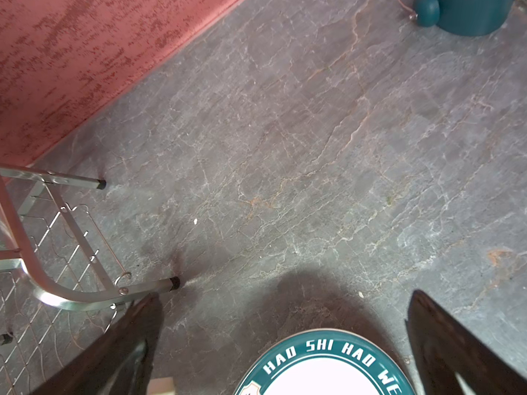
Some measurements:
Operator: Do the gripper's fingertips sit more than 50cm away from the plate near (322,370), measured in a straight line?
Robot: no
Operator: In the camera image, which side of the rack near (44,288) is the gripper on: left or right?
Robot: right
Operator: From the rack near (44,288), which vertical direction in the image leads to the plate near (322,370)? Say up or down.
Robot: down
